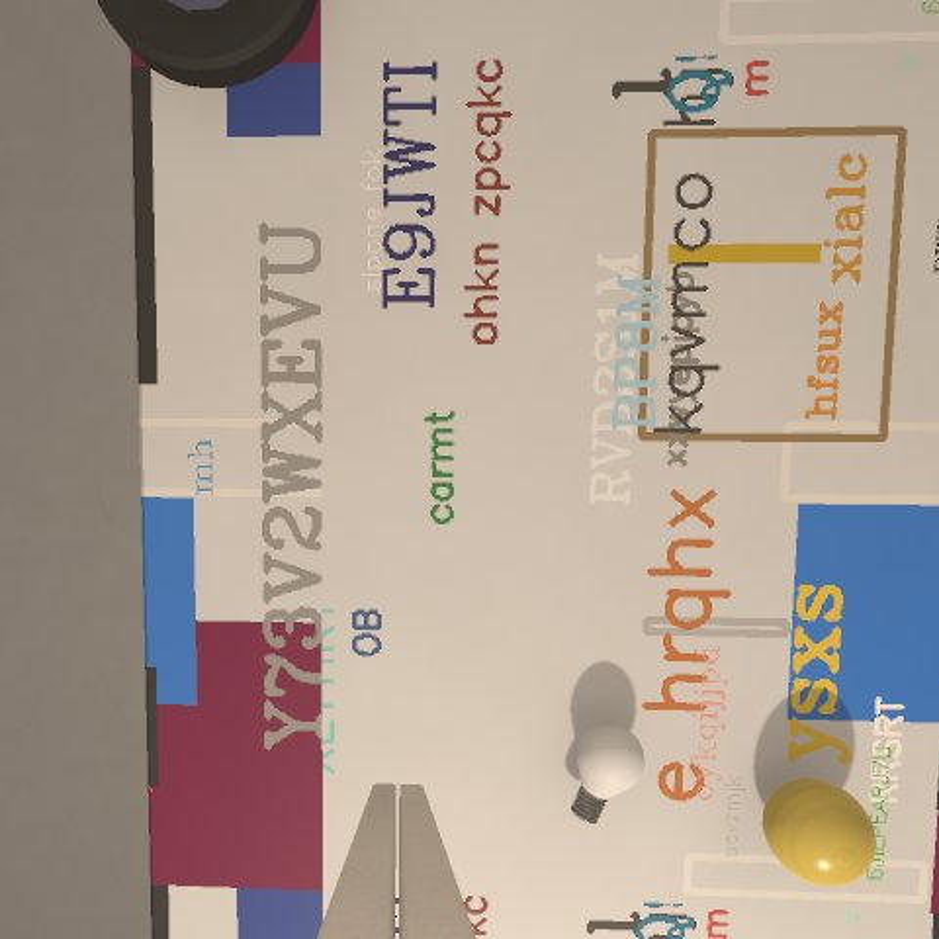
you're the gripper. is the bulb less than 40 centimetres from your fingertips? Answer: yes
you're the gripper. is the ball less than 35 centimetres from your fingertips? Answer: yes
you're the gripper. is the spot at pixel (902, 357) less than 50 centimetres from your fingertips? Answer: yes
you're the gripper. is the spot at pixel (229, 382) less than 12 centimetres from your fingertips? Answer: no
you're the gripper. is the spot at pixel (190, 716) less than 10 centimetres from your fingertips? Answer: no
